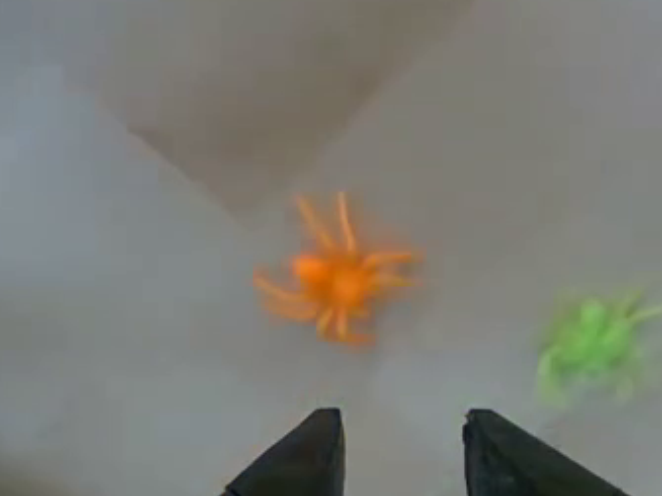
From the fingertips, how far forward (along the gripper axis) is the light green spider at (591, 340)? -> 4.2 cm.
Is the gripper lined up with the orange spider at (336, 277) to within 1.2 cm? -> No.
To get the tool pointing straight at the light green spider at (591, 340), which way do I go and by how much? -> Right 4.5 cm, up 0.3 cm.
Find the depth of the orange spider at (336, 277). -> 13.5 cm.
